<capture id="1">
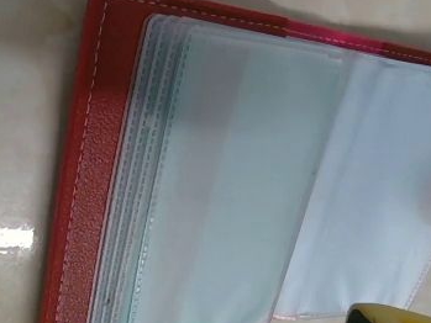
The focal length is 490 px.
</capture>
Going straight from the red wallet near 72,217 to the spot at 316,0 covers 9 cm.
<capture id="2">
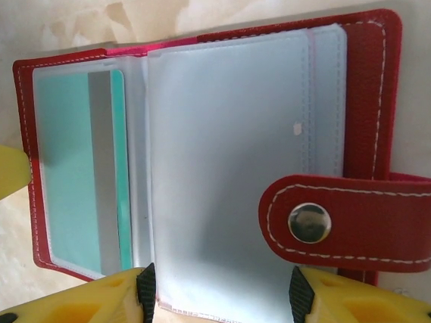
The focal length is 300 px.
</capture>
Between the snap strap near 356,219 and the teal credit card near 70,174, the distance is 12 cm.
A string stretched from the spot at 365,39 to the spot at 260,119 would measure 3 cm.
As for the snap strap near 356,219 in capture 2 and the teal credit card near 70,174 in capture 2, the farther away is the teal credit card.
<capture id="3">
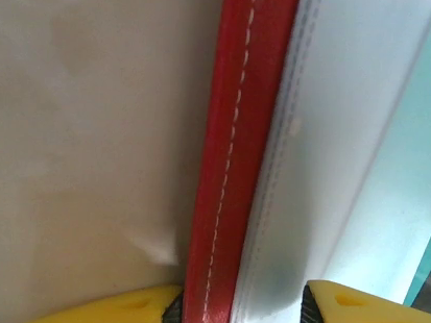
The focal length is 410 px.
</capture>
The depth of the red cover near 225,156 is 7 cm.
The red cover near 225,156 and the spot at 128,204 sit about 2 cm from each other.
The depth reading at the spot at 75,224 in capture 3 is 7 cm.
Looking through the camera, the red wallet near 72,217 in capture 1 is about 12 cm away.
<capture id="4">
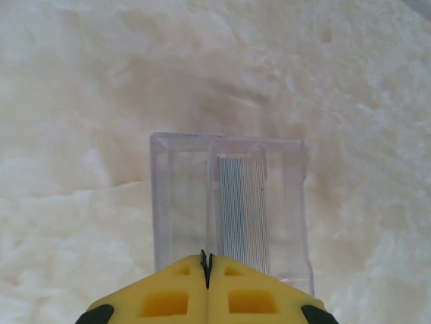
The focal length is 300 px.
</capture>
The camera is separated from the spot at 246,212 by 22 cm.
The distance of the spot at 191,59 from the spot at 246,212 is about 12 cm.
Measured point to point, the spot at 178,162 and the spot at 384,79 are 22 cm apart.
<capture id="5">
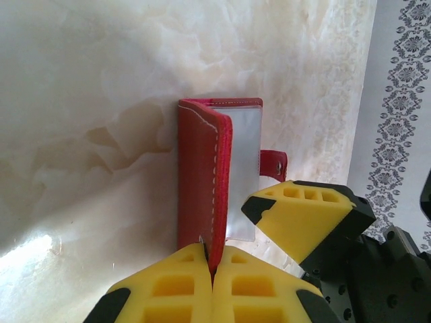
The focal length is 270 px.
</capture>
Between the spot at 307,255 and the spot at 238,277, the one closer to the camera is the spot at 238,277.
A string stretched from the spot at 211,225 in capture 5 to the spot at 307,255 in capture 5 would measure 12 cm.
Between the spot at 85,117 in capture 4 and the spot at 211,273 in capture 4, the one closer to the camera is the spot at 211,273 in capture 4.
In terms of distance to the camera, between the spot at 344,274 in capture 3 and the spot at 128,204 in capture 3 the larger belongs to the spot at 344,274 in capture 3.
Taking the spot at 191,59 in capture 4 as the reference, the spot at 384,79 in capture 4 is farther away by 8 cm.
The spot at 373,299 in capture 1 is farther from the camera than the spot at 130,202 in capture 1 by 7 cm.
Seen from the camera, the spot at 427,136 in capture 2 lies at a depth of 8 cm.
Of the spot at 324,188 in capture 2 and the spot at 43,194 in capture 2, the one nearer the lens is the spot at 324,188 in capture 2.
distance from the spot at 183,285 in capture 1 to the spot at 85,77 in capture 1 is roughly 7 cm
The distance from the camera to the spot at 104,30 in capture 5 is 10 cm.
